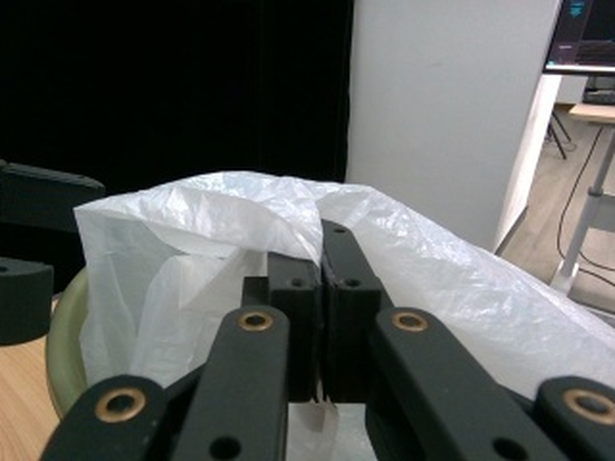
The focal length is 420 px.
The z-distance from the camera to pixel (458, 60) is 1.64 metres.
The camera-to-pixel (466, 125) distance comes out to 1.72 metres.
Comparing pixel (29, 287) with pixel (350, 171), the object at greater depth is pixel (350, 171).
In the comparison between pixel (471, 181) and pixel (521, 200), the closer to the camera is pixel (471, 181).
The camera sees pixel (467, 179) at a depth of 1.80 metres.
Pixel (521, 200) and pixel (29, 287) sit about 2.42 metres from each other.
